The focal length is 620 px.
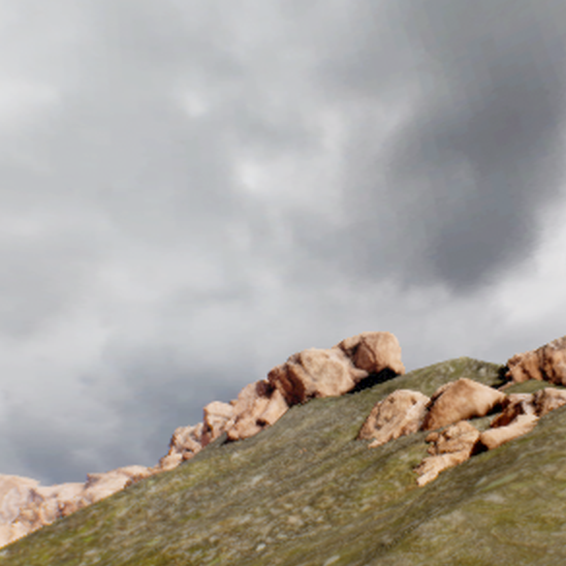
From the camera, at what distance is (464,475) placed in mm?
28556

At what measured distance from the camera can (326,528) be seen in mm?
44230

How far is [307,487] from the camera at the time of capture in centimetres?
5987

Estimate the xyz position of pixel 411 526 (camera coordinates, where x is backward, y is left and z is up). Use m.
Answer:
(-24.74, -5.39, -10.08)

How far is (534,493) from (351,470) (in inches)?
1661

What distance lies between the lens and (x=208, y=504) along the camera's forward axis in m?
74.7

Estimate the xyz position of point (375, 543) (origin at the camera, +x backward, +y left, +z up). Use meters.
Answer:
(-25.36, -3.96, -10.93)

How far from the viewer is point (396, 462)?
180 feet

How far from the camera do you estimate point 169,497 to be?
81.8 m

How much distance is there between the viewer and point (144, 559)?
172 ft

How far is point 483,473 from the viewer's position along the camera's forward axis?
26818mm

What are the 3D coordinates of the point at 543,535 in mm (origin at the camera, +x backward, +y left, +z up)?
(-15572, -7044, -6911)

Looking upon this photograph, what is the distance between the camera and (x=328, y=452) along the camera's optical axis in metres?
77.9

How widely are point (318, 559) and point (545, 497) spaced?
14.0 metres

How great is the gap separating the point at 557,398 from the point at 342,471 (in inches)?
877
